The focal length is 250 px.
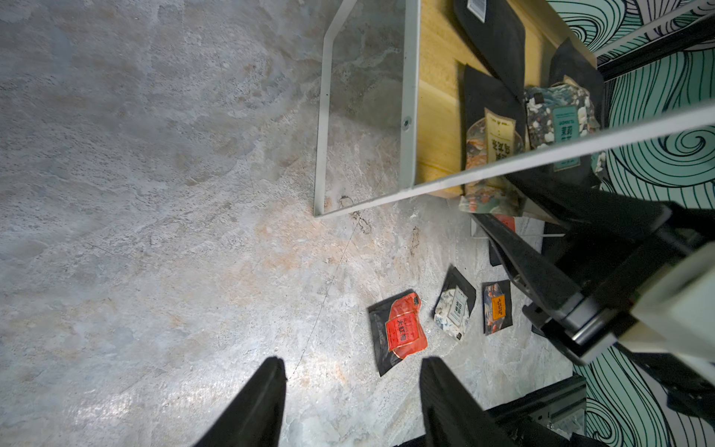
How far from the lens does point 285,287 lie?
262 mm

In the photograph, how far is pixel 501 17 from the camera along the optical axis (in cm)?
18.6

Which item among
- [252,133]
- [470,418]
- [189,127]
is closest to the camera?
[470,418]

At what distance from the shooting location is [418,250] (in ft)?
1.180

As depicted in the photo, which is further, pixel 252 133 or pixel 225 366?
pixel 252 133

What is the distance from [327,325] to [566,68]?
1.079 feet

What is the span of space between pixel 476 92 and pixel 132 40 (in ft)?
0.909

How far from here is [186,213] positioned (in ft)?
0.729

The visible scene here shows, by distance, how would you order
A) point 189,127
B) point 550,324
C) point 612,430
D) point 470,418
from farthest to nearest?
point 612,430 > point 189,127 > point 550,324 > point 470,418

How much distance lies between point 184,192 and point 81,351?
131mm

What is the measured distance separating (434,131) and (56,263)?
0.907ft

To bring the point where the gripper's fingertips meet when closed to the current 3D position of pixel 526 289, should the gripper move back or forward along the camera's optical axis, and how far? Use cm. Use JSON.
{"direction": "forward", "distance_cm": 8.7}

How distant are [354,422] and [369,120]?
0.347m

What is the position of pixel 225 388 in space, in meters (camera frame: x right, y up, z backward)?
(-0.117, -0.138, -0.230)

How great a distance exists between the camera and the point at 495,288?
44.3cm

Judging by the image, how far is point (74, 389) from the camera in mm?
182

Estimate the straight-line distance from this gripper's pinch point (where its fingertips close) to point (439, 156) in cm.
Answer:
11.9

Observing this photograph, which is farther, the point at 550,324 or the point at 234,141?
the point at 234,141

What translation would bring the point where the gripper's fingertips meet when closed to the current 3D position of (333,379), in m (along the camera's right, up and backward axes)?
(-0.022, -0.109, -0.188)

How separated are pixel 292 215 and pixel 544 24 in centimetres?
29.7

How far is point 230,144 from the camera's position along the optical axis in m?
0.242

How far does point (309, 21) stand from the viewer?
29.1cm

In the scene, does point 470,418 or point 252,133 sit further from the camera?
point 252,133

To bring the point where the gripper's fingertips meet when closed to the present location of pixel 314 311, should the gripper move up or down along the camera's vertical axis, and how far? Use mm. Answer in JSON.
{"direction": "down", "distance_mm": 37}

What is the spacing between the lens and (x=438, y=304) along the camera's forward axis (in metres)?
0.369

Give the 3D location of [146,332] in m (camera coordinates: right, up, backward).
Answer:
(-0.168, -0.080, -0.204)

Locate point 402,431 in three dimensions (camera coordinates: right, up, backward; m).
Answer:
(0.064, -0.250, -0.328)
